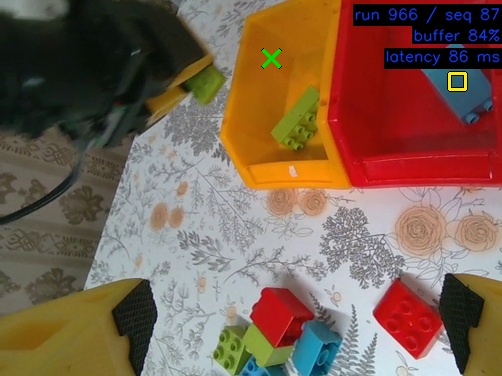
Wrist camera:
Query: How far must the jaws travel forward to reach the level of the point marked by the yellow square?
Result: roughly 192mm
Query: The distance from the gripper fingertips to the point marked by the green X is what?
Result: roughly 333mm
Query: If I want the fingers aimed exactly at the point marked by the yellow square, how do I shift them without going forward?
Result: 122mm right / 12mm up
